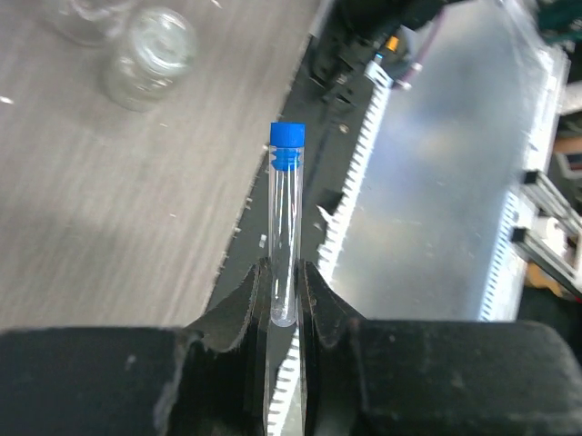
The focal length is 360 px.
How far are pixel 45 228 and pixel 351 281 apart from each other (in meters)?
0.305

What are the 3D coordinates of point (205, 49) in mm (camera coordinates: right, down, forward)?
(-76, -151, 313)

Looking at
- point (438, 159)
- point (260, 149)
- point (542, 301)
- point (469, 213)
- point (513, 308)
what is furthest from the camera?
point (542, 301)

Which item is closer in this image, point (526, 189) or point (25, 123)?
point (25, 123)

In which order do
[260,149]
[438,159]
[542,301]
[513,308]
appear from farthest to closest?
[542,301] > [513,308] > [438,159] > [260,149]

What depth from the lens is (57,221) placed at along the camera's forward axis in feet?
0.835

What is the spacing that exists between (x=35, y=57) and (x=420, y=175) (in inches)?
17.05

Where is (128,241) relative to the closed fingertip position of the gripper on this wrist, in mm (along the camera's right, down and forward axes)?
(-126, -1, 133)

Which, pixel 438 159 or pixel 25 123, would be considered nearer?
pixel 25 123

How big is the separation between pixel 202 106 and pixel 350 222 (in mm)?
207

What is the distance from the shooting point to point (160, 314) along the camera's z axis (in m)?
0.298

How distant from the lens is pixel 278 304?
13.9 centimetres

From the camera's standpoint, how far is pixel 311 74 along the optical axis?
37.6 centimetres

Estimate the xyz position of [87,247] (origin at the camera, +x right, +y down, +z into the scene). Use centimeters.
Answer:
(-15.3, 2.1, 26.6)

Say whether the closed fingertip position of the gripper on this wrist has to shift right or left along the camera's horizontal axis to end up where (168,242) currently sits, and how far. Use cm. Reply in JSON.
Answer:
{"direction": "left", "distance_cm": 10.0}

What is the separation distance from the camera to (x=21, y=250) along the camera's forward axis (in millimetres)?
243

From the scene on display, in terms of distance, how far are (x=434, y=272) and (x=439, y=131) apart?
20.3cm

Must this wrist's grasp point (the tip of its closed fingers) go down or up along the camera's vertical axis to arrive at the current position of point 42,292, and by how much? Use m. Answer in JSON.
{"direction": "down", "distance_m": 0.033}

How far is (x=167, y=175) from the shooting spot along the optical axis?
0.977 feet

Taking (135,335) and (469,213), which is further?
(469,213)

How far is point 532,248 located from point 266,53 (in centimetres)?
59.3

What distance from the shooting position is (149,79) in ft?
0.739

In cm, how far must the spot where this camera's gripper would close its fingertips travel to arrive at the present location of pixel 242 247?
19.5

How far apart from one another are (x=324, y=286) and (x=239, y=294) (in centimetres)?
2.5

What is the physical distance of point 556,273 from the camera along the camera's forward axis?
28.71 inches

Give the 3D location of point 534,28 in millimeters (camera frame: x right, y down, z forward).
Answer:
(463, -366, 675)

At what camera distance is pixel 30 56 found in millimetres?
242
